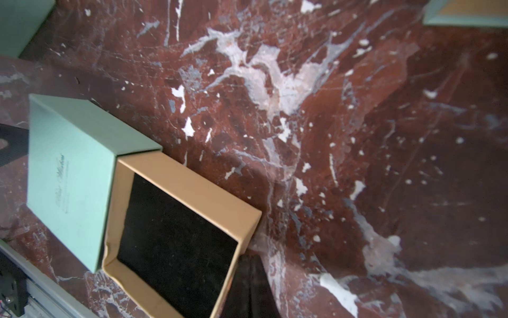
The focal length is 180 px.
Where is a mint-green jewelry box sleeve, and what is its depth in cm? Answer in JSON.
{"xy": [80, 138], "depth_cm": 11.3}
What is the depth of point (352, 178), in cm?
9.3
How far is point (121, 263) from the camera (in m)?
0.138
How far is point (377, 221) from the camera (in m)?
0.092
